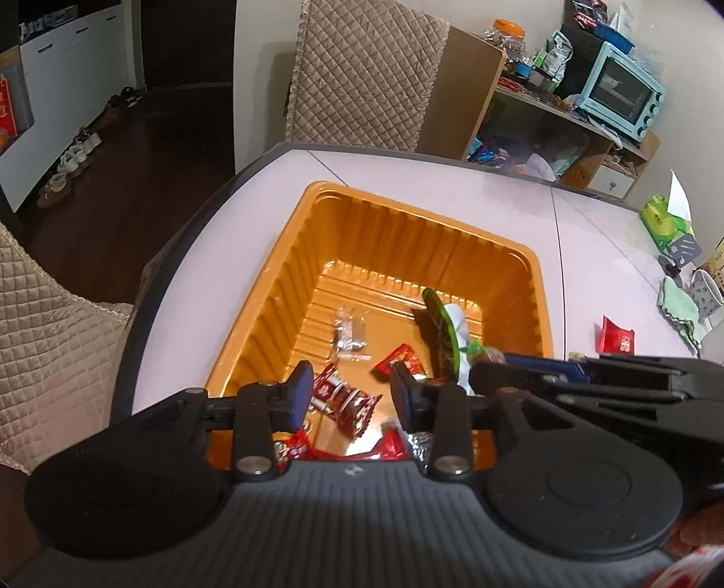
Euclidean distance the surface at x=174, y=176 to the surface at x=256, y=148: 53.8 cm
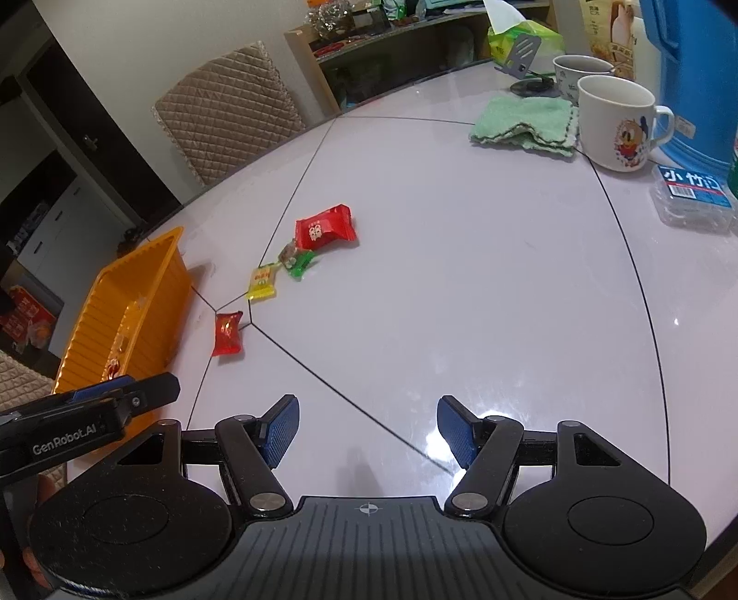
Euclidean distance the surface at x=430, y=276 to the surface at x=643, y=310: 17.6 cm
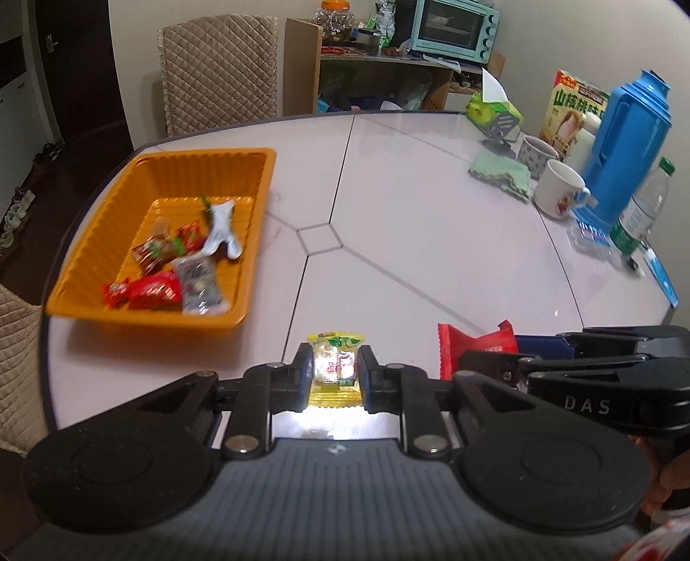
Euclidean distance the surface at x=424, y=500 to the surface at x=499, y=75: 165.4 cm
